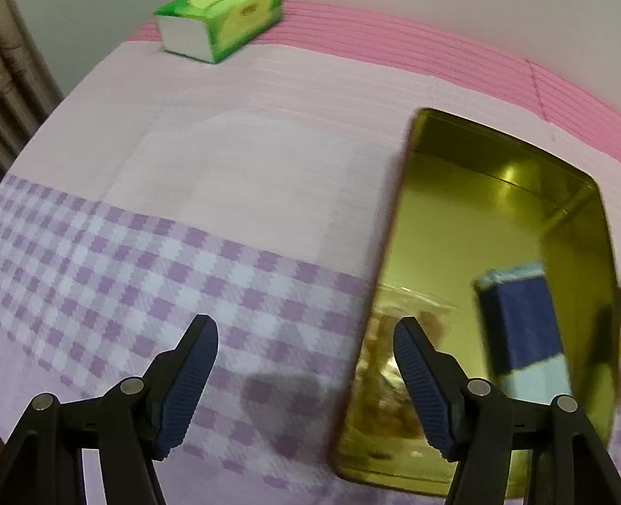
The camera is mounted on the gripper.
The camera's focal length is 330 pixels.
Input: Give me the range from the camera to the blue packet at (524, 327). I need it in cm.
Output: 17.1 cm
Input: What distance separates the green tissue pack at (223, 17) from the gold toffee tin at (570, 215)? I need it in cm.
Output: 38.4 cm
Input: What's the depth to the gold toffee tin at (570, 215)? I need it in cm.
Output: 22.1 cm
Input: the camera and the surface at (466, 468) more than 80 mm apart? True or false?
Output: false
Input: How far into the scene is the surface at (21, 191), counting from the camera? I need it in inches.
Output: 8.9 in
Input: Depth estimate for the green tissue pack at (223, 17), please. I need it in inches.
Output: 10.4 in
